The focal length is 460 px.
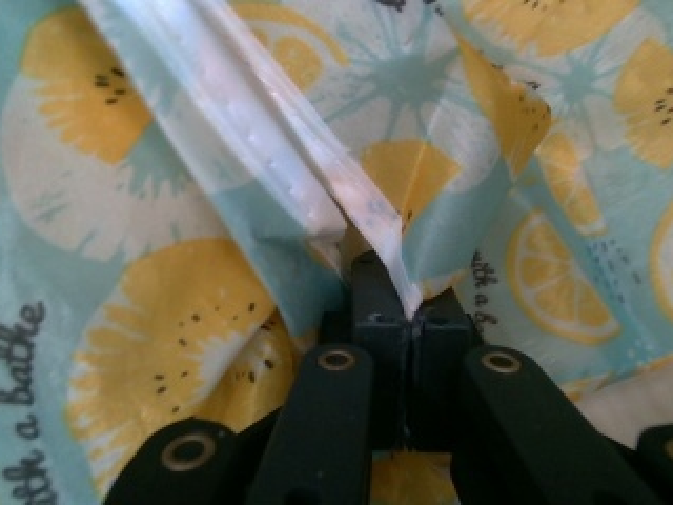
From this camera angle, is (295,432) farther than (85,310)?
No

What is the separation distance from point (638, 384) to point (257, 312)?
0.09 meters

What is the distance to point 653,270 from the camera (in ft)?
0.34

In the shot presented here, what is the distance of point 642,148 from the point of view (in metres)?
0.12

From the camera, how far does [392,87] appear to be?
0.10 metres

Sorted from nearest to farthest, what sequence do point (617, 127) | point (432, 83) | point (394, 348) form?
point (394, 348) → point (432, 83) → point (617, 127)

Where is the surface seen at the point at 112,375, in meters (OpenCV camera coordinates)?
(-0.043, 0.024, 0.089)

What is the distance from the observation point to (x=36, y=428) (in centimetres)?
8.6

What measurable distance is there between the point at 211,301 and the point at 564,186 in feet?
0.29

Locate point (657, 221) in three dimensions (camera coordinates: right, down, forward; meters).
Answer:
(0.078, -0.007, 0.108)

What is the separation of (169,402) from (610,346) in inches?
3.83

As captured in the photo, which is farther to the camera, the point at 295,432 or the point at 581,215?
the point at 581,215

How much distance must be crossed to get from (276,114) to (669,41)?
0.357 feet

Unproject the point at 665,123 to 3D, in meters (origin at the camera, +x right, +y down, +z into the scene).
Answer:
(0.087, -0.034, 0.118)

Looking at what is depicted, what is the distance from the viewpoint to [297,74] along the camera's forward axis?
99 millimetres

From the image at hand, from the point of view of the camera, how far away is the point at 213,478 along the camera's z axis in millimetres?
53

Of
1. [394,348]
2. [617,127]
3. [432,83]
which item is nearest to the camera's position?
[394,348]

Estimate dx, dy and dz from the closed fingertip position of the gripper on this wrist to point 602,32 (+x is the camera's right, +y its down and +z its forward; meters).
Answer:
(0.060, -0.066, 0.008)

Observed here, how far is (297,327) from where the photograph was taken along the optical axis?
93 millimetres

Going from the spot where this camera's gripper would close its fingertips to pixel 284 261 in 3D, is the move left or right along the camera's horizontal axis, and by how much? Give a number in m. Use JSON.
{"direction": "left", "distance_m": 0.022}

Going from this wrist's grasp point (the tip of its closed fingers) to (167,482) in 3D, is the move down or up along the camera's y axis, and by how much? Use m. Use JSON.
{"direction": "down", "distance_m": 0.020}

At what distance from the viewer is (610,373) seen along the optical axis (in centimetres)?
10.3

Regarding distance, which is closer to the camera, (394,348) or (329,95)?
(394,348)

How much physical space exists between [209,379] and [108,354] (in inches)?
0.77

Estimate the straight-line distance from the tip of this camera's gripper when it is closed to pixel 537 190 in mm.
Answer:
45

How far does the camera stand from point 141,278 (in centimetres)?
9.1

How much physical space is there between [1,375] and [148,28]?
0.07 metres
